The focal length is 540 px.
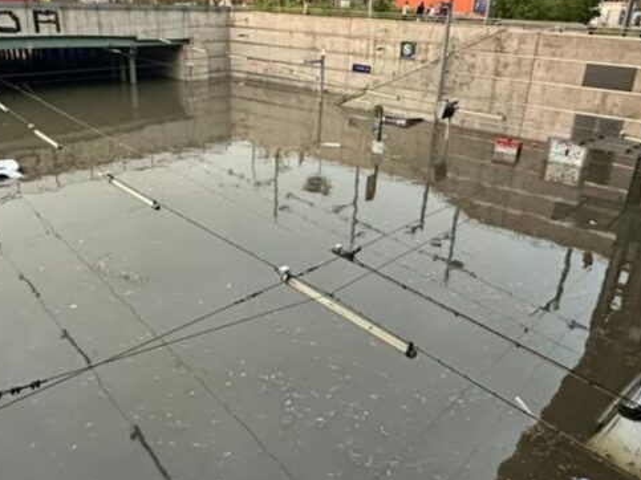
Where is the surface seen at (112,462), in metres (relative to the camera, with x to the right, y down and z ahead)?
(-2.29, 2.44, 5.86)

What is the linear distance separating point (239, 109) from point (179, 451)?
69.0 ft

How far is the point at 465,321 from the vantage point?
8619 millimetres

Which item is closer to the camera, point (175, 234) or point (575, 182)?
point (175, 234)

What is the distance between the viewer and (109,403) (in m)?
6.68

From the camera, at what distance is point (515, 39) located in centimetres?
2086

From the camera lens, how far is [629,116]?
18.9m

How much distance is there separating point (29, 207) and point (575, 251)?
12396 mm

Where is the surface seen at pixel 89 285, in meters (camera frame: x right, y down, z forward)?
(-4.04, 0.80, 9.32)

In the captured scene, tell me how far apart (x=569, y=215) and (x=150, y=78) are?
26825 mm

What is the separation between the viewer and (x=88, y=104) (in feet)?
83.5

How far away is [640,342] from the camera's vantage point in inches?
336

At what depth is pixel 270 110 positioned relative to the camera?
986 inches

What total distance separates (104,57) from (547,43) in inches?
1014

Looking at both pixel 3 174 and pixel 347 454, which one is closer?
pixel 347 454

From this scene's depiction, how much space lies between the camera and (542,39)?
20.2 metres

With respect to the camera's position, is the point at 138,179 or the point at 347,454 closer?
the point at 347,454

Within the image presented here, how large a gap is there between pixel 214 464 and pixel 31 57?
3633 centimetres

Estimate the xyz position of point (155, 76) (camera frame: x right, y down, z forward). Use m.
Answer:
(-10.22, -10.14, 33.23)

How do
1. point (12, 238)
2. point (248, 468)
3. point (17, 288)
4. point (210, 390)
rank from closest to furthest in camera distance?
1. point (248, 468)
2. point (210, 390)
3. point (17, 288)
4. point (12, 238)

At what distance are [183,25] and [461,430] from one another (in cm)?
2936

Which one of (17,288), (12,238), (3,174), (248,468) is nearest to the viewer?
(248,468)

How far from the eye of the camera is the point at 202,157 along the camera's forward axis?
690 inches
